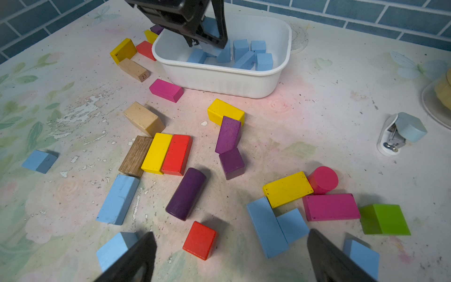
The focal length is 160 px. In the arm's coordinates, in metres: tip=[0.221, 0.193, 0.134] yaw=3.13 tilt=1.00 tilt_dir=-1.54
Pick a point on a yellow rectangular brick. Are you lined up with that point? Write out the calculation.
Yellow rectangular brick: pixel (290, 188)
Spot straight below the gripper: (235, 243)
Gap right in the picture ≈ 0.075 m
Gap up in the picture ≈ 0.060 m
Picture right, in the arm's axes = (cos(yaw), sin(yaw)) = (cos(3.13), sin(3.13)) = (-1.000, 0.012)
Picture up, in the arm's axes = (-sin(yaw), cos(yaw)) = (-0.012, -1.000)
Move = gap right × picture right + gap up × picture up = 0.075 × (-1.000, 0.012) + 0.060 × (-0.012, -1.000) = (-0.076, -0.059) m
Goal = tip + move = (0.221, 0.193) + (-0.076, -0.059) = (0.145, 0.134) m
Distance to move = √((-0.076)² + (-0.059)²) = 0.096 m
Lined up (within 0.02 m)? 0.096 ≥ 0.02, so no
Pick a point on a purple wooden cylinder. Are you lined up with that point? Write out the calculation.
Purple wooden cylinder: pixel (184, 199)
Spot straight below the gripper: (235, 243)
Gap right in the picture ≈ -0.064 m
Gap up in the picture ≈ 0.044 m
Picture right, in the arm's axes = (cos(yaw), sin(yaw)) = (cos(3.13), sin(3.13)) = (-1.000, 0.012)
Picture up, in the arm's axes = (-sin(yaw), cos(yaw)) = (-0.012, -1.000)
Move = gap right × picture right + gap up × picture up = -0.064 × (-1.000, 0.012) + 0.044 × (-0.012, -1.000) = (0.063, -0.045) m
Goal = tip + move = (0.221, 0.193) + (0.063, -0.045) = (0.284, 0.148) m
Distance to move = √(0.063² + (-0.045)²) = 0.077 m
Lined up (within 0.02 m)? 0.077 ≥ 0.02, so no
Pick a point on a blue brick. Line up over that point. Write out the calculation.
Blue brick: pixel (116, 204)
Spot straight below the gripper: (235, 243)
Gap right in the picture ≈ -0.160 m
Gap up in the picture ≈ 0.042 m
Picture right, in the arm's axes = (cos(yaw), sin(yaw)) = (cos(3.13), sin(3.13)) = (-1.000, 0.012)
Picture up, in the arm's axes = (-sin(yaw), cos(yaw)) = (-0.012, -1.000)
Move = gap right × picture right + gap up × picture up = -0.160 × (-1.000, 0.012) + 0.042 × (-0.012, -1.000) = (0.159, -0.044) m
Goal = tip + move = (0.221, 0.193) + (0.159, -0.044) = (0.380, 0.149) m
Distance to move = √(0.159² + (-0.044)²) = 0.165 m
Already lined up (within 0.02 m)? 0.165 ≥ 0.02, so no
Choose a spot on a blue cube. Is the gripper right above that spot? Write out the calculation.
Blue cube: pixel (41, 160)
Spot straight below the gripper: (235, 243)
Gap right in the picture ≈ -0.307 m
Gap up in the picture ≈ 0.105 m
Picture right, in the arm's axes = (cos(yaw), sin(yaw)) = (cos(3.13), sin(3.13)) = (-1.000, 0.012)
Picture up, in the arm's axes = (-sin(yaw), cos(yaw)) = (-0.012, -1.000)
Move = gap right × picture right + gap up × picture up = -0.307 × (-1.000, 0.012) + 0.105 × (-0.012, -1.000) = (0.306, -0.109) m
Goal = tip + move = (0.221, 0.193) + (0.306, -0.109) = (0.527, 0.084) m
Distance to move = √(0.306² + (-0.109)²) = 0.325 m
Lined up (within 0.02 m)? 0.325 ≥ 0.02, so no
